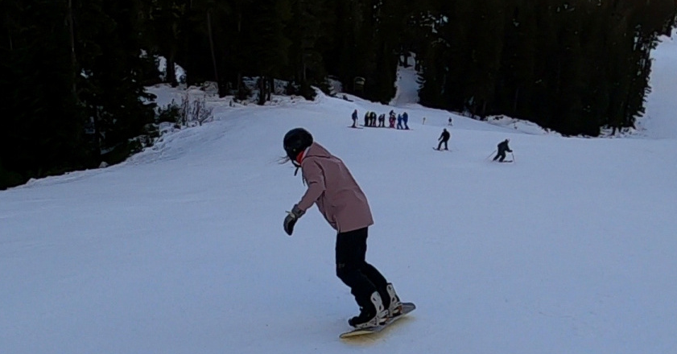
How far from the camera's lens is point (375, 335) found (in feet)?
15.4

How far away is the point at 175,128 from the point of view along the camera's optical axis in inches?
1091

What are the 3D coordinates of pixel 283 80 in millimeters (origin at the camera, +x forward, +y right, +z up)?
(42773, -4644, 8227)

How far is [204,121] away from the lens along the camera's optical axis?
29941 millimetres

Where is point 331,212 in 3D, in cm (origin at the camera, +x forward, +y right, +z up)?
(444, -6, -31)

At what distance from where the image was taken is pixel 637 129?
61.4 m

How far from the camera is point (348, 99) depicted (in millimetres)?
48062

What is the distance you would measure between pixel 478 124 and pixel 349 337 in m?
44.1

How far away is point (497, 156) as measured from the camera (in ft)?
62.8

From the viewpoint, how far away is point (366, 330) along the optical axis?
15.0ft

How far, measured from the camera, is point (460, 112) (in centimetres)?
5679

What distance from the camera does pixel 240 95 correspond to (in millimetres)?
37278

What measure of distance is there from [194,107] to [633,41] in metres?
66.9

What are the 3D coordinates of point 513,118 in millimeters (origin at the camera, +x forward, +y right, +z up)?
(52985, 18287, 6113)
